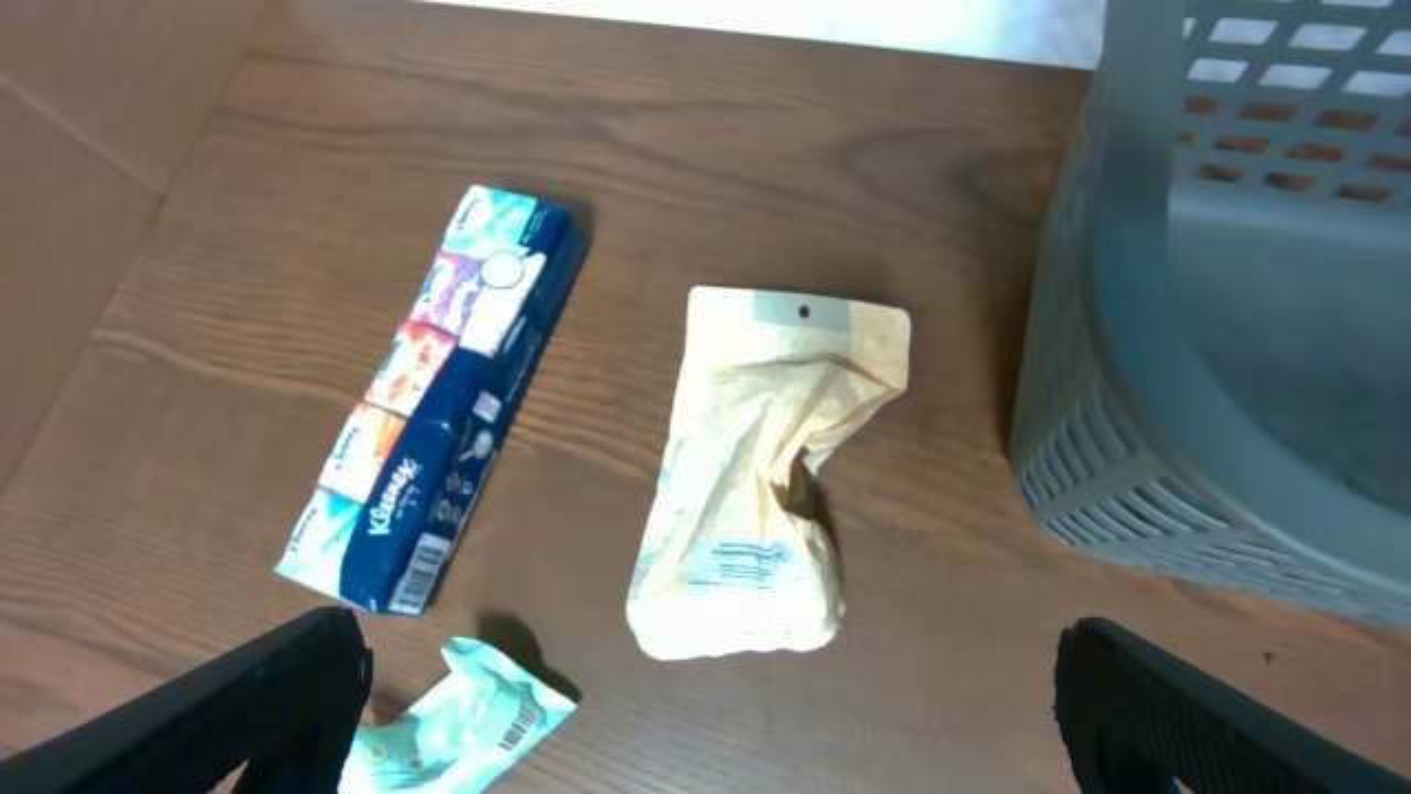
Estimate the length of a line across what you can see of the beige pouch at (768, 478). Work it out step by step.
True span ≈ 20.8 cm
Edge pixels: (733, 651), (806, 296)
Span in pixels = sqrt((806 - 733)^2 + (651 - 296)^2) = 362 px
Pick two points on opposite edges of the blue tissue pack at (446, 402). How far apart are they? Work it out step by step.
True span ≈ 8.3 cm
Edge pixels: (378, 370), (506, 430)
Span in pixels = sqrt((506 - 378)^2 + (430 - 370)^2) = 141 px
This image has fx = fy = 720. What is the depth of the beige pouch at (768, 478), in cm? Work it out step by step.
Depth = focal length * true span / span in pixels = 720 * 20.8 / 362 = 41.4 cm
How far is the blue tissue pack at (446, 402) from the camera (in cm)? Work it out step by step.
Depth = focal length * true span / span in pixels = 720 * 8.3 / 141 = 42.4 cm
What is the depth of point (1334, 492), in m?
0.15
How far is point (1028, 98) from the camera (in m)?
0.50
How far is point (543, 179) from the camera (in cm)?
53.1
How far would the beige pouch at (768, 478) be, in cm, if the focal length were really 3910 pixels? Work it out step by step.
Depth = focal length * true span / span in pixels = 3910 * 20.8 / 362 = 224.7 cm
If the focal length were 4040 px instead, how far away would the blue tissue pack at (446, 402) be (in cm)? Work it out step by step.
Depth = focal length * true span / span in pixels = 4040 * 8.3 / 141 = 237.8 cm
